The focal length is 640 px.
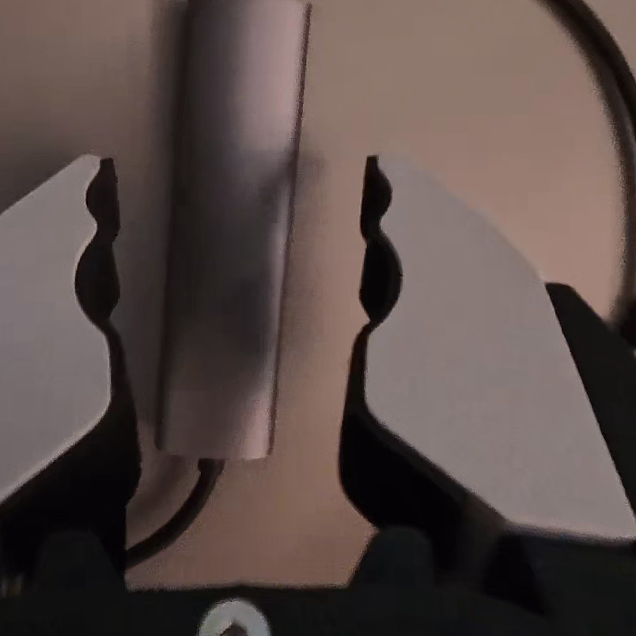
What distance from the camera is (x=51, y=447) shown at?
0.070 metres

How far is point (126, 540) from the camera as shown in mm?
175

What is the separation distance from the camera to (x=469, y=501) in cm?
7.1

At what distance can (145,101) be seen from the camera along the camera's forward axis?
146 millimetres

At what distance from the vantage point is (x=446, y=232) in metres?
0.106

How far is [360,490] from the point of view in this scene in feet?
0.268

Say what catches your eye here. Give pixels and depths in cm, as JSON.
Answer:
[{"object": "slim grey metal USB hub", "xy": [235, 218], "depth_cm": 14.5}]

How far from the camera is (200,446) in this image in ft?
0.514

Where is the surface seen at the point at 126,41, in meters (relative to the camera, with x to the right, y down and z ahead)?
(-0.047, -0.067, 0.141)

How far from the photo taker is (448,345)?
0.087 meters
